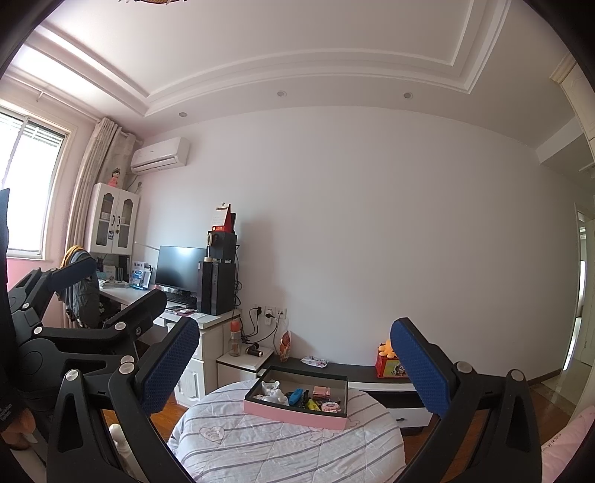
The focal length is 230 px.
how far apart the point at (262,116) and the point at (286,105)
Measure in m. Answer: 0.25 m
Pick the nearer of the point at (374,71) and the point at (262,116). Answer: The point at (374,71)
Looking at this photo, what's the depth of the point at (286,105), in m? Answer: 1.83 m
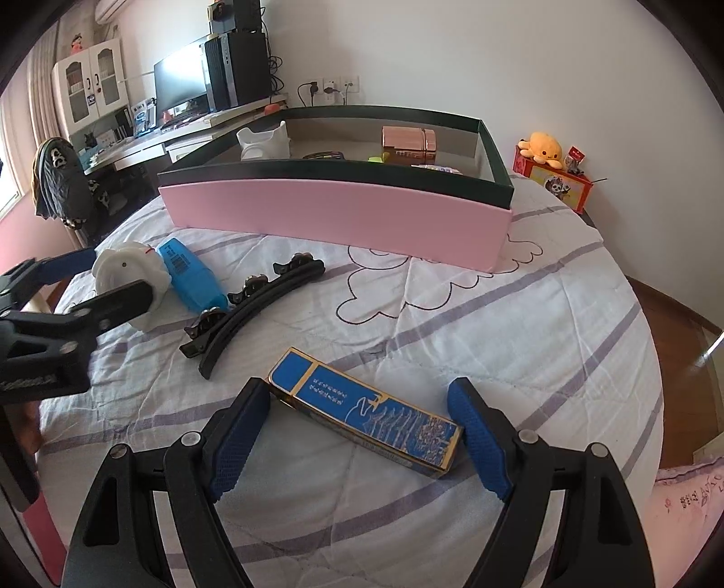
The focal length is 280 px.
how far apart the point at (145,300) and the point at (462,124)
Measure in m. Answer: 0.37 m
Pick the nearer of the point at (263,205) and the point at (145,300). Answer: The point at (145,300)
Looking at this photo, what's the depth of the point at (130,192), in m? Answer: 1.20 m
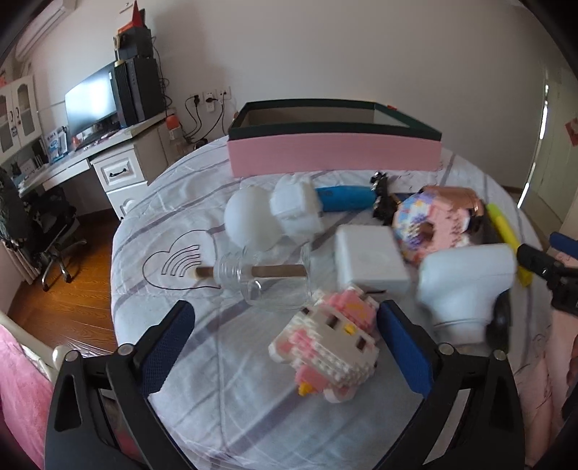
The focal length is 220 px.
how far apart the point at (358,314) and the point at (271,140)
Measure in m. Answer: 0.20 m
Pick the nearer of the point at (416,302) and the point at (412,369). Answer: The point at (412,369)
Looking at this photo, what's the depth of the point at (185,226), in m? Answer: 0.18 m
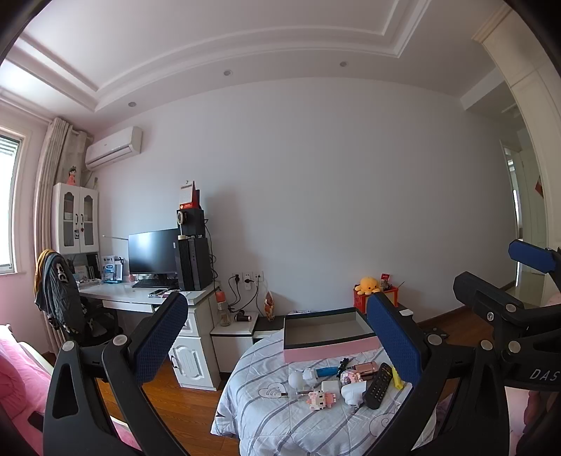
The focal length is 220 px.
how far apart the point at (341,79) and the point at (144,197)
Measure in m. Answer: 2.30 m
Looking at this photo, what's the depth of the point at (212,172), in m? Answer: 1.77 m
